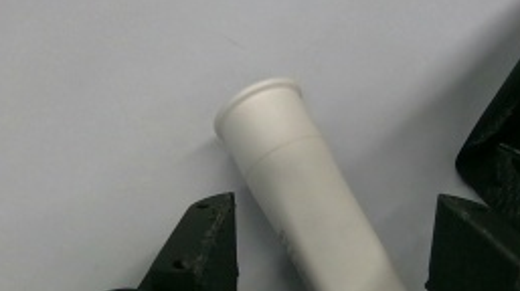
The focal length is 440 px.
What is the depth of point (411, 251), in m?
0.124
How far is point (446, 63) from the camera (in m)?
0.147
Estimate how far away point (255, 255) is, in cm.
12.5
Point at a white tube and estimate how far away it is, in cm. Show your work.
Location: (338, 259)
Edges: (305, 274), (376, 235)
Span in the image = sqrt((376 - 305)^2 + (274 - 235)^2) = 81 px
Physical span: about 1.9 cm
Distance from the camera = focal length * physical span / span in the image = 440 * 1.9 / 81 = 10.3 cm
